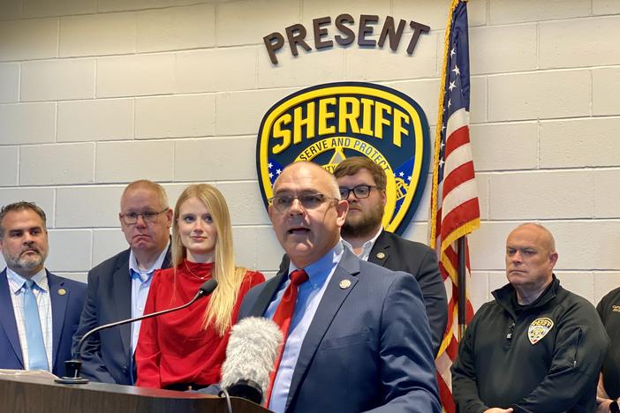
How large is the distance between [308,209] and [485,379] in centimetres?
160

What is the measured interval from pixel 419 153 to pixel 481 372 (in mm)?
1135

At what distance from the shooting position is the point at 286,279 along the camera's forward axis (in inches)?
98.3

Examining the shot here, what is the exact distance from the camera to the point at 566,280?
400cm

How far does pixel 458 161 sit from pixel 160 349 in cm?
167

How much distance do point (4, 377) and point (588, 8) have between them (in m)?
3.26

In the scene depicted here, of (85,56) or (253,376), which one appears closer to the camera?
(253,376)

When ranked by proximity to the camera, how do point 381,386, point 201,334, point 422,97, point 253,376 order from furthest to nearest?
1. point 422,97
2. point 201,334
3. point 381,386
4. point 253,376

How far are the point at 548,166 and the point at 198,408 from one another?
9.46ft

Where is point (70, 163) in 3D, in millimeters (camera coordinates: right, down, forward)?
(-1334, -238, 4844)

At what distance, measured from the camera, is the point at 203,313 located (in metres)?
3.15

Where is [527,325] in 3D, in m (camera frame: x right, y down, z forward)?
(0.89, 0.49, 3.56)

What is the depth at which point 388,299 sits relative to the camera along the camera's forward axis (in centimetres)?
214

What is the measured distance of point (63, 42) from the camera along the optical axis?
4961mm

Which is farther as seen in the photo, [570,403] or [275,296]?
[570,403]

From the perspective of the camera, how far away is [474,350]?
12.1 ft

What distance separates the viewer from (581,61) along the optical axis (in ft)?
13.4

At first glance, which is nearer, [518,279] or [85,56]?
[518,279]

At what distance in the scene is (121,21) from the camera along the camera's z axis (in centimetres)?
487

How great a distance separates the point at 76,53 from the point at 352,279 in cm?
322

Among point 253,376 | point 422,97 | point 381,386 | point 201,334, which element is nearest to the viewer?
point 253,376

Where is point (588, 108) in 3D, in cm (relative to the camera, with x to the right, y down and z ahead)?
(129, -45, 404)

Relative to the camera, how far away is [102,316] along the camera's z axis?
362 centimetres
